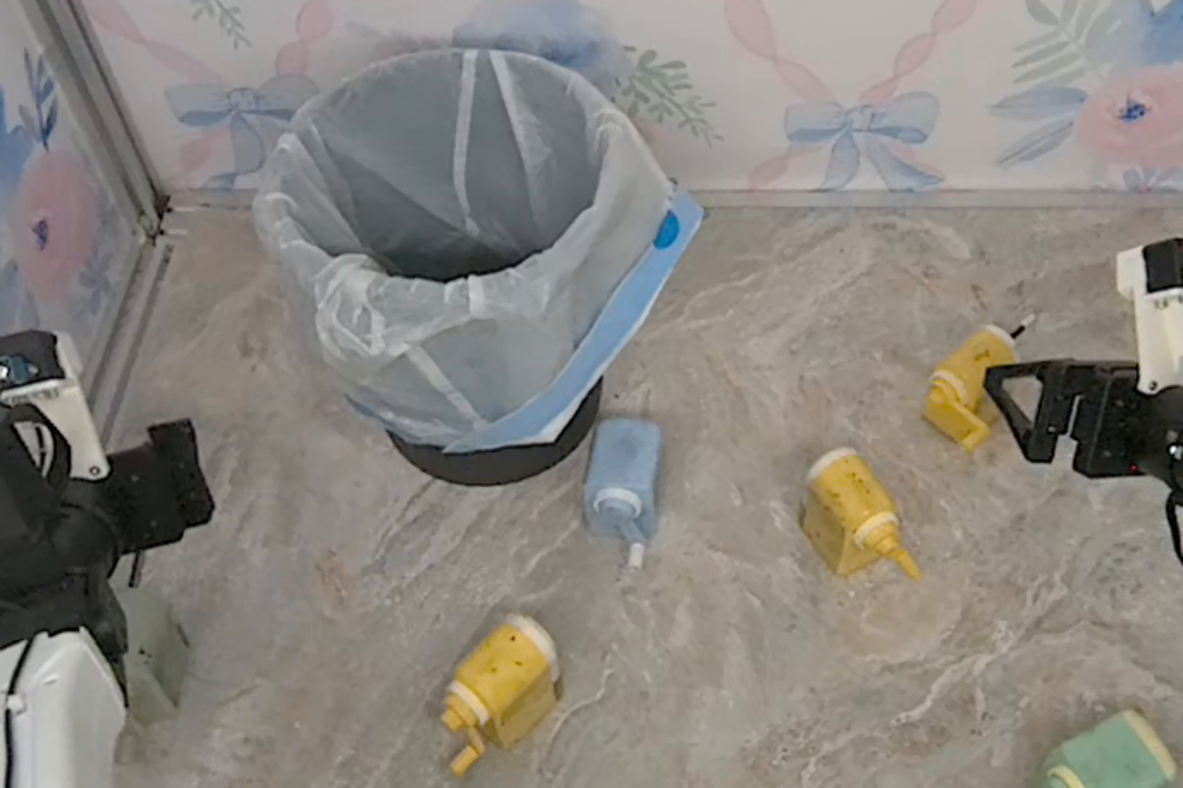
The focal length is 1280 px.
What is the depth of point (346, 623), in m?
0.957
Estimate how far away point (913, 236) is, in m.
1.213
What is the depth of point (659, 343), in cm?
112.7
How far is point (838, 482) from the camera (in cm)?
94.2
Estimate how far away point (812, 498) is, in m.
0.956
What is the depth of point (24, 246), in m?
1.067
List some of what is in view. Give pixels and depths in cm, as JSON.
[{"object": "yellow pencil sharpener", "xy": [504, 692], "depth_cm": 84.8}, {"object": "yellow pencil sharpener", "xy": [848, 515], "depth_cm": 93.2}, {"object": "blue pencil sharpener", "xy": [626, 458], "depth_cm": 95.9}, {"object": "black trash bin", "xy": [470, 470], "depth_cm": 103.4}, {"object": "clear trash bag blue band", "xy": [490, 231], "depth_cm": 103.1}]
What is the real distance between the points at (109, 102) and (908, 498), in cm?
78.3
